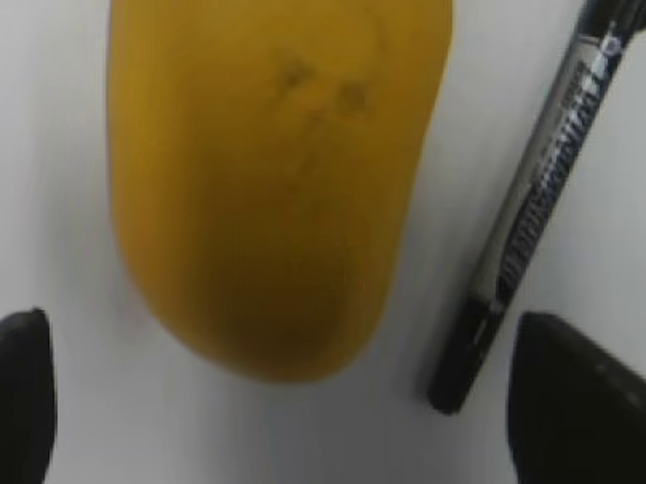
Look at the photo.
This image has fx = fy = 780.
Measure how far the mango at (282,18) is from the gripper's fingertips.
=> 0.054 m, roughly.
